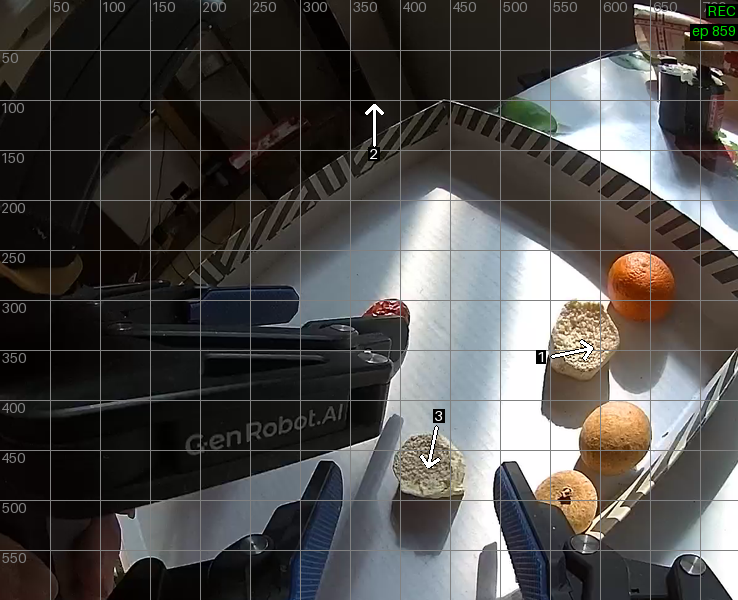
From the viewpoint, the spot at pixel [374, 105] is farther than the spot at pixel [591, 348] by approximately 150.5 cm.
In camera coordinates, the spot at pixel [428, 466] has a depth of 12.3 cm.
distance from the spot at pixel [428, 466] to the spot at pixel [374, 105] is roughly 180.1 cm
